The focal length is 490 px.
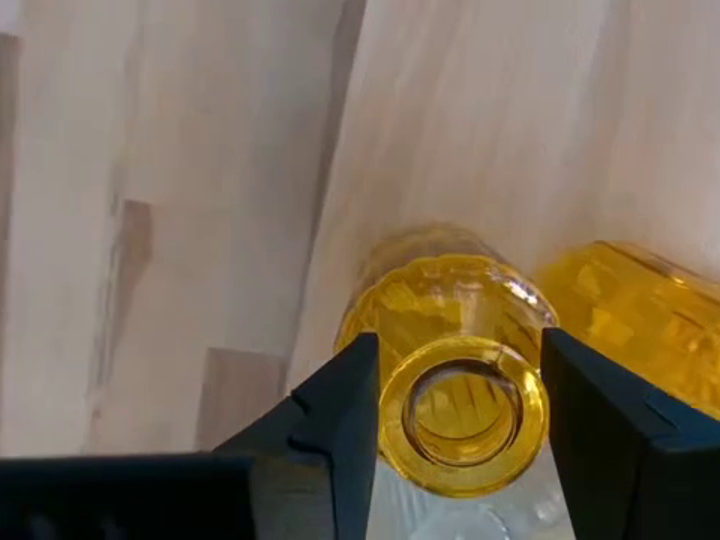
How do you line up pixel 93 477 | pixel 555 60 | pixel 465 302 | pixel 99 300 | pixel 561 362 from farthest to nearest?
pixel 99 300
pixel 555 60
pixel 465 302
pixel 561 362
pixel 93 477

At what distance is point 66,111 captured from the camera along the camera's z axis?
0.216 m

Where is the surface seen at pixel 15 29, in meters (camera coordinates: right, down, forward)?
(-0.135, -0.095, 0.208)

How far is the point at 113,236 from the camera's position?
22.8 centimetres

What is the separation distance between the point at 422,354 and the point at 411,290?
0.063ft

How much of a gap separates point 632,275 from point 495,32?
0.325 ft

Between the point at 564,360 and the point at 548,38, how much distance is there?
0.137 meters

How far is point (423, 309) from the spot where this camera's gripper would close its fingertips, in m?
0.013

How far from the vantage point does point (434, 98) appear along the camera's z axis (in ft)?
0.578

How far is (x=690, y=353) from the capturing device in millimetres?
124

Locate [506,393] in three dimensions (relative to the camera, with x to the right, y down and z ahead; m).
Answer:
(0.031, 0.026, 0.100)

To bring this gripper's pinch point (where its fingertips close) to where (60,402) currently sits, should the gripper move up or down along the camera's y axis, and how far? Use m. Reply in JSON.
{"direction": "down", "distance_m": 0.044}

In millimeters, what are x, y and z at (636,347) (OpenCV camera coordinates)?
(84, 24, 141)

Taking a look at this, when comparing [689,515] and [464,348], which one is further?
[464,348]

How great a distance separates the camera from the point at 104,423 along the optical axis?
0.248 m

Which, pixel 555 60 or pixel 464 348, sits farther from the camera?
pixel 555 60

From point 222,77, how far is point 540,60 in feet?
0.427

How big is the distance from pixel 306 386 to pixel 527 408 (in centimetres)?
4.9

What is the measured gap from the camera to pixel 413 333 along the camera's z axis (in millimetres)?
109

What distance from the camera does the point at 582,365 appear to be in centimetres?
8.2

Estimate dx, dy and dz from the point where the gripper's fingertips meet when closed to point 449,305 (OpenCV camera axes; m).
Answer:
(-0.002, -0.011, 0.003)

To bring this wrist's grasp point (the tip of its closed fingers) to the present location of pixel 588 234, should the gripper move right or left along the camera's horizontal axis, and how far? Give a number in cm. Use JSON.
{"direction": "right", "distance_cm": 7.0}

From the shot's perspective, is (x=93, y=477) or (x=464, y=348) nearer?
(x=93, y=477)

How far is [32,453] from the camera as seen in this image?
9.86 inches

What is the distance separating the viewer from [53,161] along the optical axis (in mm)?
220

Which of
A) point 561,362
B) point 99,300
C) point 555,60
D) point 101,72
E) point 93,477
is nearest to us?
point 93,477

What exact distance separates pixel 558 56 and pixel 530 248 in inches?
2.86
